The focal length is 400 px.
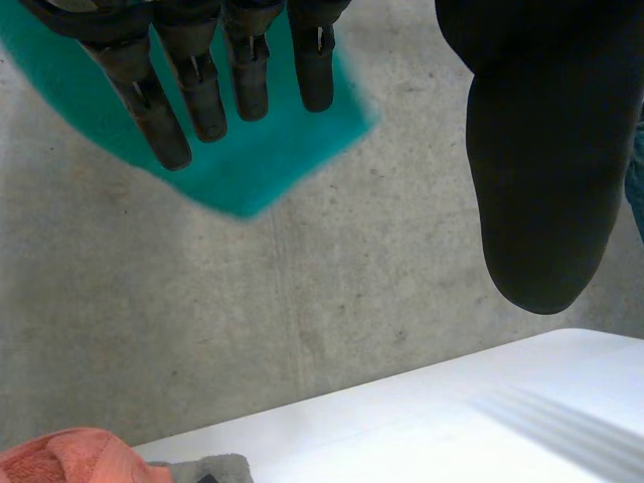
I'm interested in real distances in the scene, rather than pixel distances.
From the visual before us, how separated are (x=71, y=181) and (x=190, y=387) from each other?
1.261ft

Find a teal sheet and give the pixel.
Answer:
(252,161)

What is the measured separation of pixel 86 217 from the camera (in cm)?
62.1

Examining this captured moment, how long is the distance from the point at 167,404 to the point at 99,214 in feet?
1.08

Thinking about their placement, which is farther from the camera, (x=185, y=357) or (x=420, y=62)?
(x=420, y=62)

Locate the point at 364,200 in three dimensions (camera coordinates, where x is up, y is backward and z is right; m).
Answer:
(0.086, -0.771, 0.081)

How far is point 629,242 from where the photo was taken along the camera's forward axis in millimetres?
1003

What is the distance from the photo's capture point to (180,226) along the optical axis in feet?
2.18

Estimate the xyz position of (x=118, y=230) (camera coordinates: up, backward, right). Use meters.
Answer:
(0.023, -0.635, -0.331)

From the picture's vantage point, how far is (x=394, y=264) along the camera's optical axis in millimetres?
788

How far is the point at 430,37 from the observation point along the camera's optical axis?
2.725 feet

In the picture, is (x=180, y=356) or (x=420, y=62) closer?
(x=180, y=356)

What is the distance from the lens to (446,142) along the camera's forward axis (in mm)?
835

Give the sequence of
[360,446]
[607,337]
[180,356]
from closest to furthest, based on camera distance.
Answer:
[360,446], [180,356], [607,337]

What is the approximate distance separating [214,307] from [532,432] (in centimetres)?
50.3

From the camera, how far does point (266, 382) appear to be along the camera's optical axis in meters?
0.70

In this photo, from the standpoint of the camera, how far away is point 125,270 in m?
0.64

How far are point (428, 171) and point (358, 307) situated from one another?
12.44 inches
